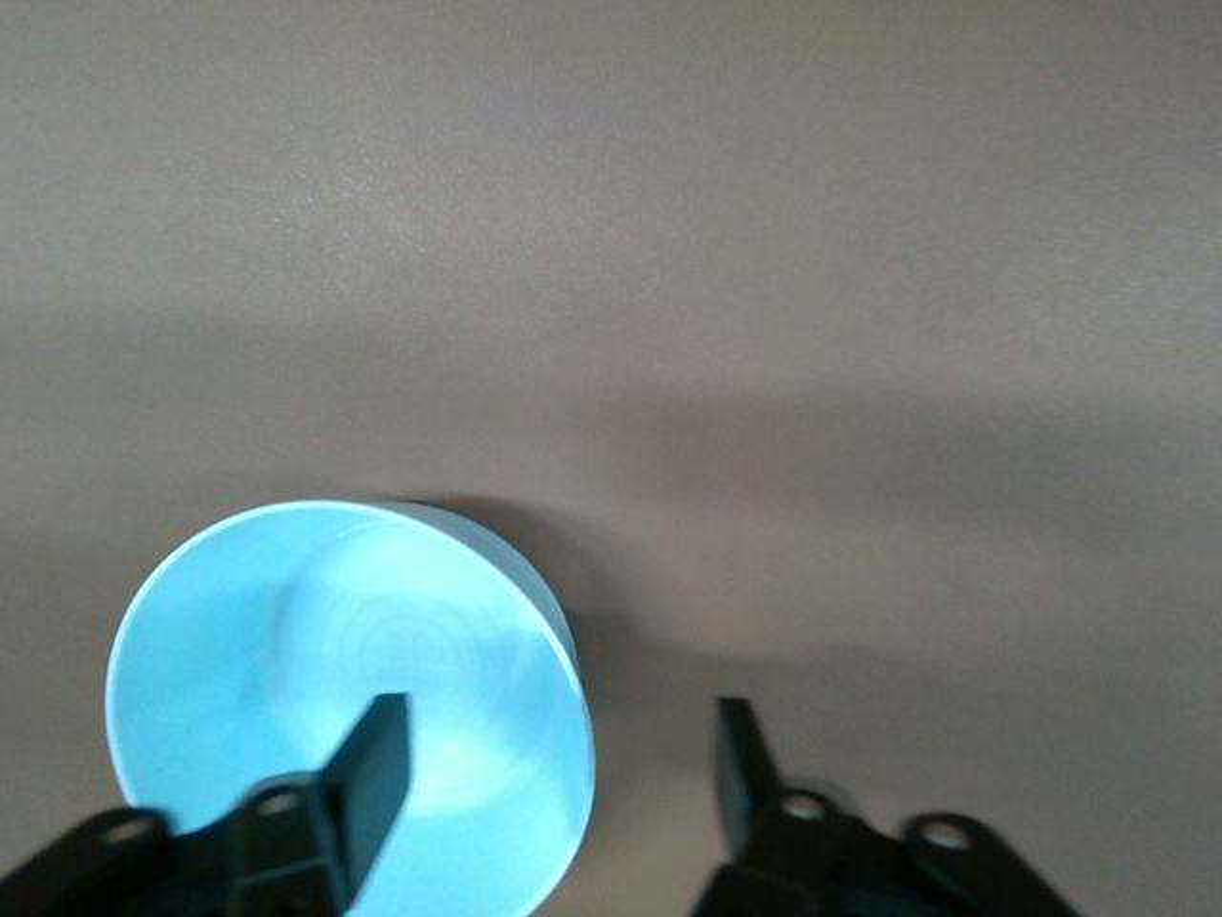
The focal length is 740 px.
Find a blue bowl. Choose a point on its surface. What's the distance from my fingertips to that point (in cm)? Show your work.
Where the fingertips would meet: pixel (567, 730), depth ≈ 16.4 cm
Blue bowl: pixel (294, 612), depth ≈ 20.8 cm
Forward = object depth − fingertip depth = 20.8 − 16.4 = 4.4 cm
Right of the fingertips ≈ -8.0 cm
Down from the fingertips ≈ -1.7 cm
Distance = √(forward² + right² + down²) = √(4.4² + (-8.0)² + (-1.7)²) = 9.3 cm
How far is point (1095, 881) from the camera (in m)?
0.203
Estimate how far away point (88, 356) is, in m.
0.207
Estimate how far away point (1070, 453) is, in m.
0.184
